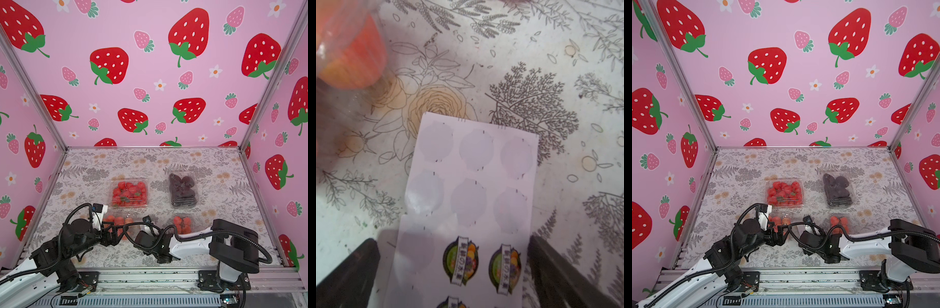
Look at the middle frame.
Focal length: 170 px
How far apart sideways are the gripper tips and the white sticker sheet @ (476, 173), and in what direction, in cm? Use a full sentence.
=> The horizontal offset in the image from the tool tip to the white sticker sheet @ (476, 173) is 1.3 cm to the right.
